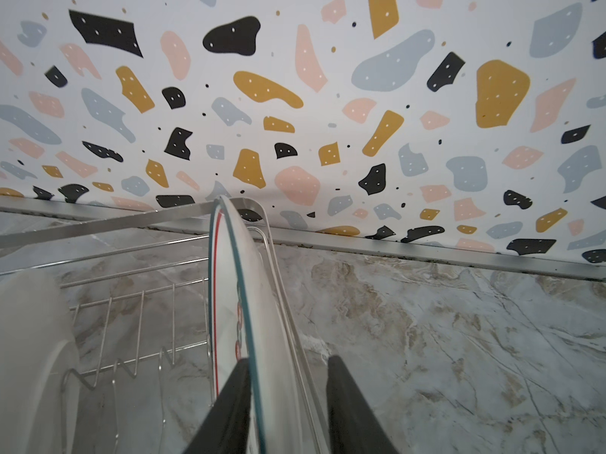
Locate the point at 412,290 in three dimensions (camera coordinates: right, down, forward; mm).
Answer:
(132, 72, 316)

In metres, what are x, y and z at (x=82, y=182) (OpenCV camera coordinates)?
(-0.305, -0.057, 0.335)

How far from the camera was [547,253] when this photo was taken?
384 millimetres

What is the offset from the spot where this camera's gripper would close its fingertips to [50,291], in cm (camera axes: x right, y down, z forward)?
(-14.4, -1.4, 5.0)

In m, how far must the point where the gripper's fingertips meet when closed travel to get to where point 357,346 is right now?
0.199

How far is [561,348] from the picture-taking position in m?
0.294

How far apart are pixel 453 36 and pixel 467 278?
0.256 metres

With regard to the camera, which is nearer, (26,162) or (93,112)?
(93,112)

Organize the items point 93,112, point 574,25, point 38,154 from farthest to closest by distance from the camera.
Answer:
point 38,154
point 93,112
point 574,25

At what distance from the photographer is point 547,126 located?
251mm

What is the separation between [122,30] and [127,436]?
1.051 ft

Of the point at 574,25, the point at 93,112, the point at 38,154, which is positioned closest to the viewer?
the point at 574,25

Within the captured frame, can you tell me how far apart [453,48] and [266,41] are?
151mm

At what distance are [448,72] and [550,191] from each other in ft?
0.651

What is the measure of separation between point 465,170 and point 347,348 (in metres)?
0.223

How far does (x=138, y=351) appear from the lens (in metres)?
0.243

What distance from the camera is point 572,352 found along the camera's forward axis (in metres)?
0.292

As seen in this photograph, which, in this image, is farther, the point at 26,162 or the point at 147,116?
the point at 26,162

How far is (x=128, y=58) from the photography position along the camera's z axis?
8.71 inches

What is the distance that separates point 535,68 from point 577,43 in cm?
2.5

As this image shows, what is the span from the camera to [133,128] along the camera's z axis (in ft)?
0.892

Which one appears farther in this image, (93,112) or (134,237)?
(134,237)

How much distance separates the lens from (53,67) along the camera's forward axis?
0.227 m

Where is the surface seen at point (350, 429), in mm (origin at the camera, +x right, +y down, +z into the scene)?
(11, 46, 62)

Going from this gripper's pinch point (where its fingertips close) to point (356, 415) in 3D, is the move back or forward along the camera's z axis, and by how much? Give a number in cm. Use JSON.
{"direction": "back", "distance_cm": 2.9}

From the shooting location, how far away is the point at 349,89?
0.235 m

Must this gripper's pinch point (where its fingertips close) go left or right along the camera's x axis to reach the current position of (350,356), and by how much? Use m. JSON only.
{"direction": "right", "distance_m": 0.054}
